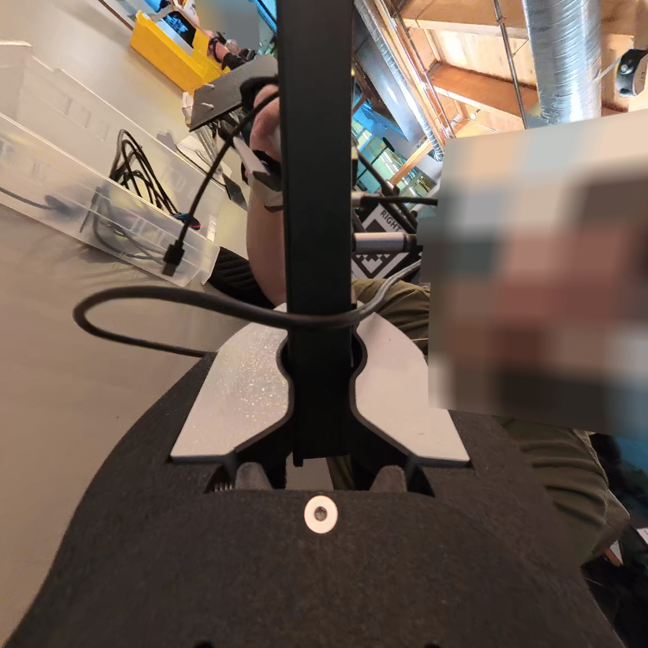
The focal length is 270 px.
what is distance of the spot at pixel <154, 325> to the camera
A: 34.4cm
B: 16.5cm
A
what depth is the spot at pixel <84, 358> at
A: 55.2cm
B: 26.4cm
B
How far is the spot at pixel <575, 47> away from the spot at pixel <84, 199>?
A: 197.0cm
B: 335.5cm
C: 571.4cm
B
camera to the spot at pixel <127, 486> distance pls
A: 5.6cm
B: 3.1cm
C: 10.2cm
A
Depth to the spot at pixel <575, 47>, please.
A: 202.7cm
B: 307.1cm
C: 465.0cm
A
Depth to the spot at pixel <84, 199>, please.
A: 30.7cm
B: 8.7cm
C: 57.7cm
D: 16.4cm
A
Which lies at a shorter distance from the camera: the spot at pixel <353, 429> or the spot at pixel <623, 479>?
A: the spot at pixel <623, 479>
B: the spot at pixel <353, 429>
B
